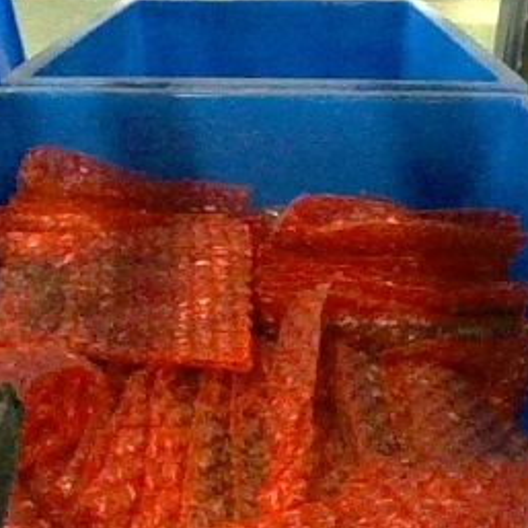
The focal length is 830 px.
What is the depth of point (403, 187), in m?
0.545
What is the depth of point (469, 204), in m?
0.544
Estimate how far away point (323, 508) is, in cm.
27.3
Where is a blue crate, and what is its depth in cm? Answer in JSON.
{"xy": [212, 42], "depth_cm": 98.5}
